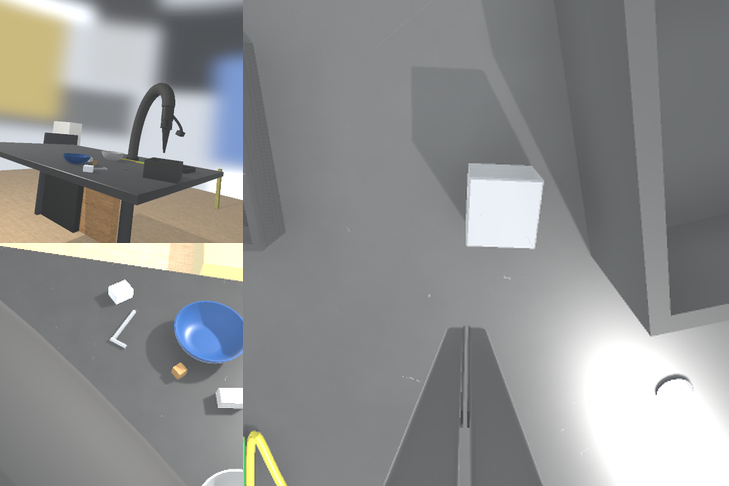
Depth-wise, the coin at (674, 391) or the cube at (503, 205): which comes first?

the cube

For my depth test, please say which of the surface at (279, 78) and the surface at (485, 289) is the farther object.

the surface at (485, 289)

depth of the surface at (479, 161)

about 188 millimeters

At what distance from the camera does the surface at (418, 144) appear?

about 183 millimeters

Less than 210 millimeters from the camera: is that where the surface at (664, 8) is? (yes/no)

yes

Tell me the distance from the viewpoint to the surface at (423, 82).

about 172 millimeters

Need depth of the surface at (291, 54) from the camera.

about 164 millimeters

